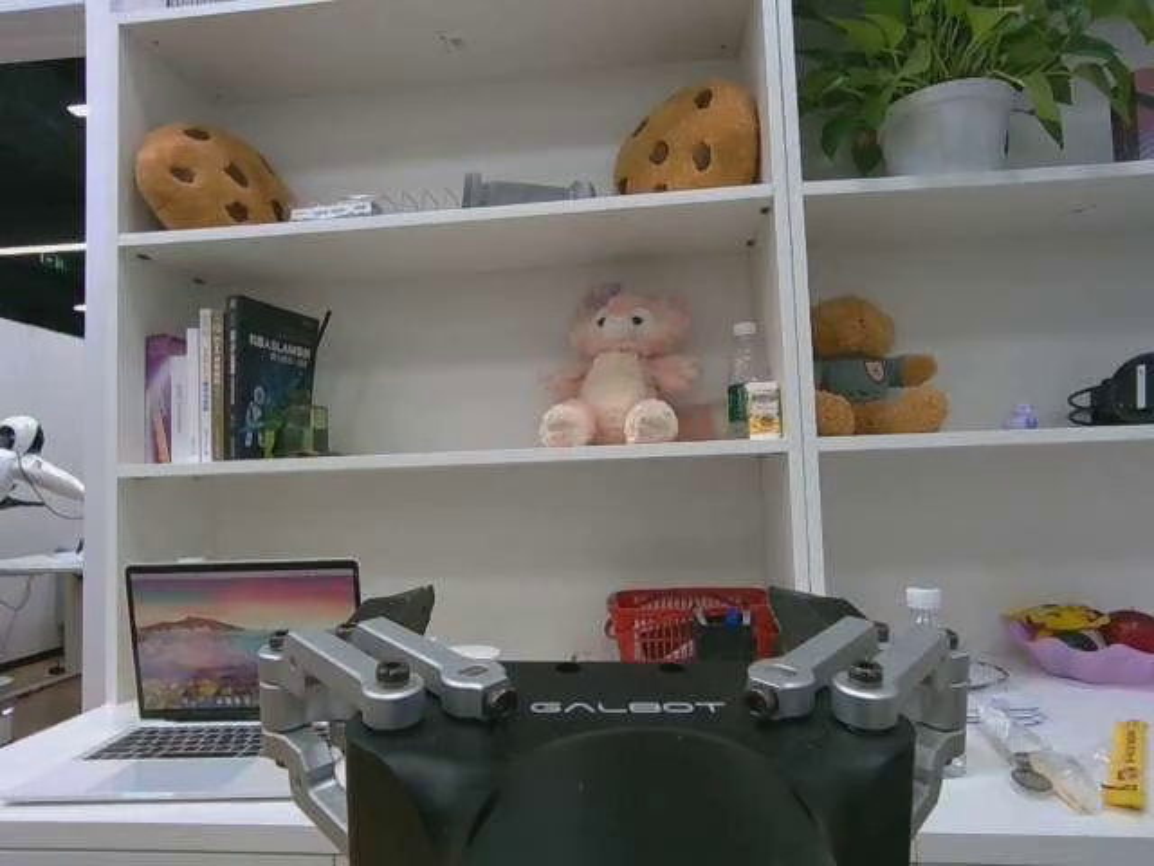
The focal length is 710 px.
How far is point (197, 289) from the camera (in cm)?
124.3
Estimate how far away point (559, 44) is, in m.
1.162
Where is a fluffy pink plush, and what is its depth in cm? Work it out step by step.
Position in the image: (615, 396)
Edges: (573, 363), (687, 390)
Size in pixels = sqrt((687 - 573)^2 + (390 - 363)^2) = 117 px
Physical size: about 18.8 cm
Depth = focal length * physical size / size in pixels = 710 * 18.8 / 117 = 114.1 cm
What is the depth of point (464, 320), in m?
1.238
